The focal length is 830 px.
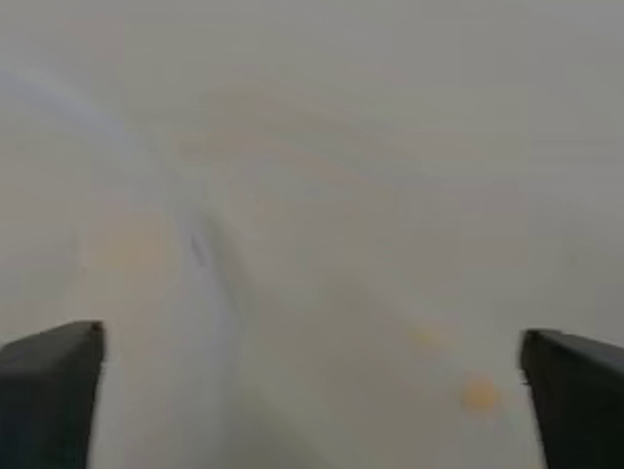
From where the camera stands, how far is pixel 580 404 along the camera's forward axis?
3.42 inches

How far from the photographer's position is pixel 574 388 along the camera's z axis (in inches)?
3.51

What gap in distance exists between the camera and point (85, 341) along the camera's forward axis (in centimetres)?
9.0

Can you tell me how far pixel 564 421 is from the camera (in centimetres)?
9.0

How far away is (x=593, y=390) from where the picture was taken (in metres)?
0.09
